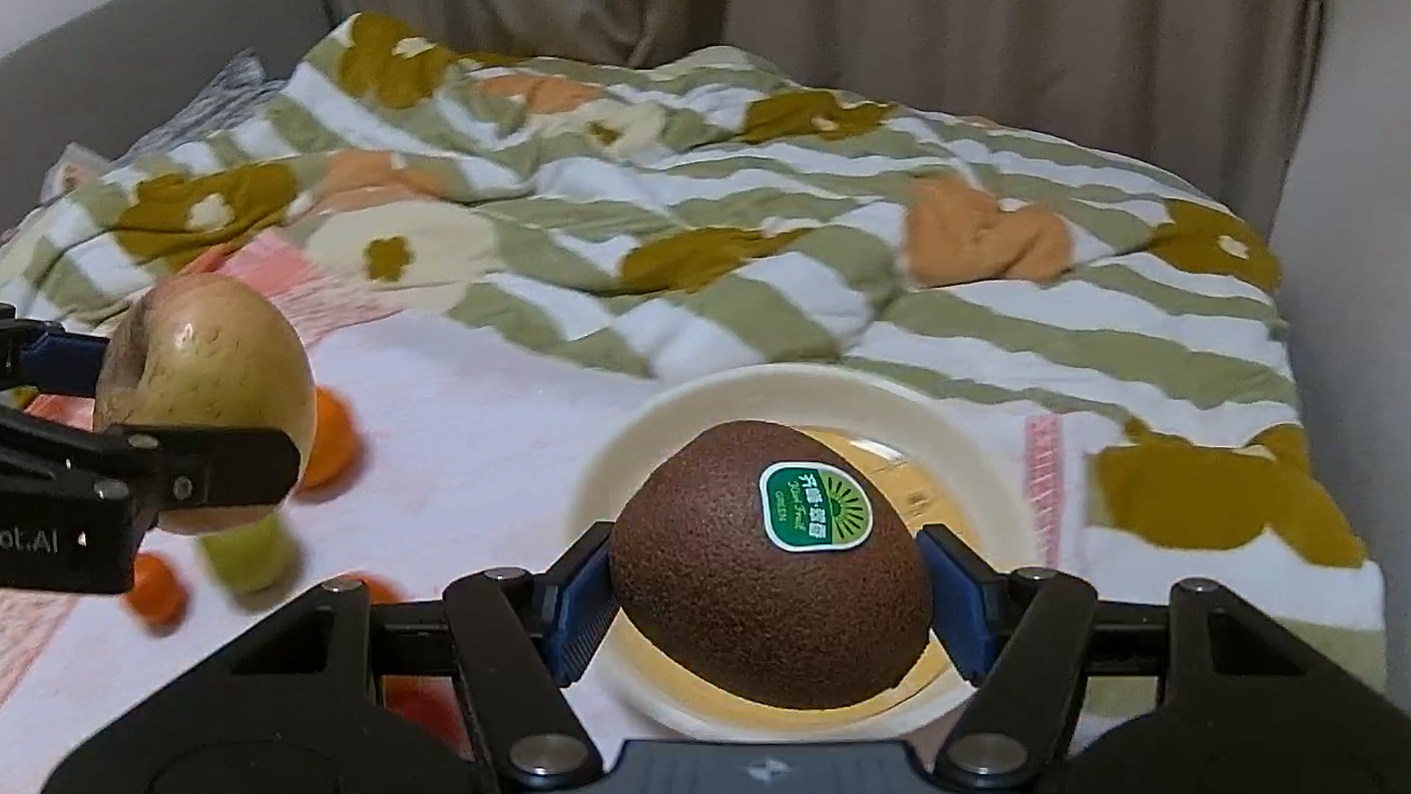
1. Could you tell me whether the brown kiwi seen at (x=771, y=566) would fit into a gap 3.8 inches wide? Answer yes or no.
Yes
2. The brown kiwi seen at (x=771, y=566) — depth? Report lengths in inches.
Close to 4.5 inches.
